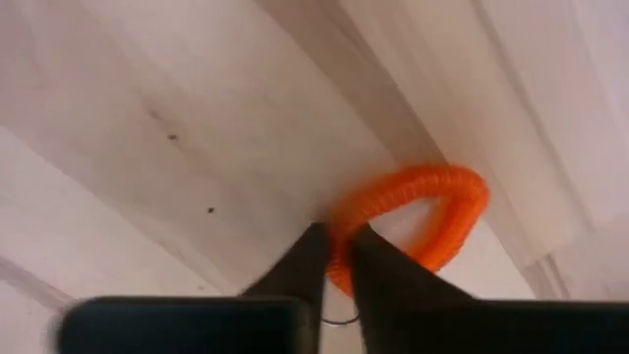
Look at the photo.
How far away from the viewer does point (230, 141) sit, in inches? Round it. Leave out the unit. 3
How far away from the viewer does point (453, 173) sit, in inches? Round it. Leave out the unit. 3
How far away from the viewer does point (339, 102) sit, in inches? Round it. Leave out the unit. 3
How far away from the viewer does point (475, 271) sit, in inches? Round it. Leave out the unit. 4
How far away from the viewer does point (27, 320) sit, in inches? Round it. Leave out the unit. 4
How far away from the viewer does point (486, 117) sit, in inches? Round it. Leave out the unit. 3
